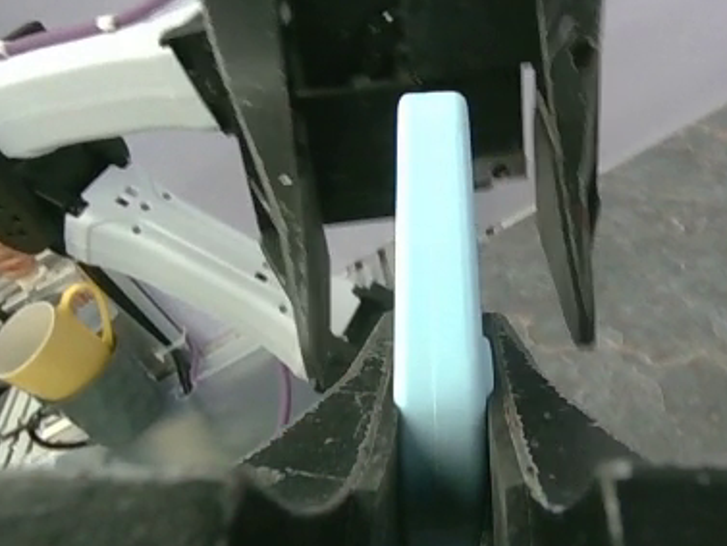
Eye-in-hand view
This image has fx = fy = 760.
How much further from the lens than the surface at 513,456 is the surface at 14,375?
26.2 in
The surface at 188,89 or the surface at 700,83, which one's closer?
the surface at 188,89
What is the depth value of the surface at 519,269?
28.4 in
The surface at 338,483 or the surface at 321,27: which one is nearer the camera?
the surface at 338,483
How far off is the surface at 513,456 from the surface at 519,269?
25.8 in
